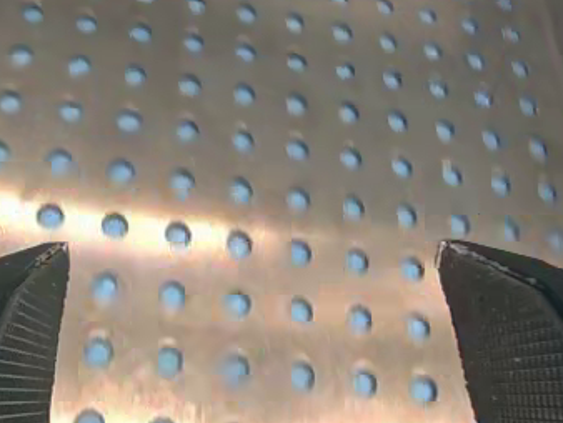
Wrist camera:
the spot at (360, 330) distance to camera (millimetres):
196
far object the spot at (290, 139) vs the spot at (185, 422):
spot at (290, 139)
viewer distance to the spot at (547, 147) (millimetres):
253
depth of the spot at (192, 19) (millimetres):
225
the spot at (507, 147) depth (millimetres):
247
